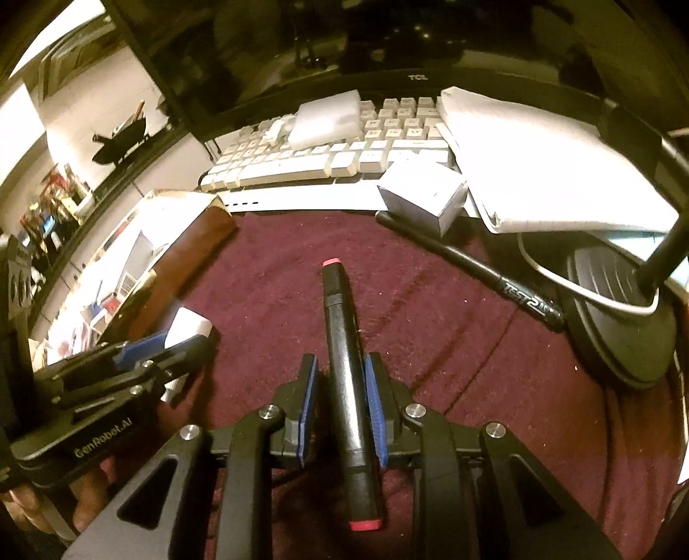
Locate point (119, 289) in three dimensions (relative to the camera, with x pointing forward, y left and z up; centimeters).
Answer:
(17.3, 19.4, 0.2)

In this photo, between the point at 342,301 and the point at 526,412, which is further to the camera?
the point at 342,301

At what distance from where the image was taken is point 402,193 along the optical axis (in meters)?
0.144

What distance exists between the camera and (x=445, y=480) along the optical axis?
0.048m

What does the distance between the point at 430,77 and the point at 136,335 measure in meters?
0.364

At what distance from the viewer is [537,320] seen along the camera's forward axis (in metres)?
0.113

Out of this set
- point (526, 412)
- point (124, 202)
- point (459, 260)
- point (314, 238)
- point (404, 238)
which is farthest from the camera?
point (124, 202)

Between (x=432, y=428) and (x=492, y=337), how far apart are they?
0.071 meters

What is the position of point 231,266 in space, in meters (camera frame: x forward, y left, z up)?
(0.206, 0.091, 0.021)

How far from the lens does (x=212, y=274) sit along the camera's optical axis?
207 mm

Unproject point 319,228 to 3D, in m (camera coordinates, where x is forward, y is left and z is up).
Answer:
(0.199, 0.017, 0.049)

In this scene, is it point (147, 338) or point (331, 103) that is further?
point (331, 103)

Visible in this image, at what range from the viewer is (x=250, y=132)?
12.07 inches

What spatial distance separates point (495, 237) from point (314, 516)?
0.187 meters

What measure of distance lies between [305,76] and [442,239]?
24.2cm

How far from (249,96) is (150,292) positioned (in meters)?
0.266

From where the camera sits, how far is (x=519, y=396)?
9.7 cm

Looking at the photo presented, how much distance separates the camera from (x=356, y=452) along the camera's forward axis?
0.309 ft

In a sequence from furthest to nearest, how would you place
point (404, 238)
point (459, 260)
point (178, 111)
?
1. point (178, 111)
2. point (404, 238)
3. point (459, 260)

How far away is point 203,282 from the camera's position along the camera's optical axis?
8.09 inches

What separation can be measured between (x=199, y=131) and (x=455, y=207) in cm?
41.1

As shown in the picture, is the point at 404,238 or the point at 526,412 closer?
the point at 526,412

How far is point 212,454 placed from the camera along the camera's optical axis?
0.063m
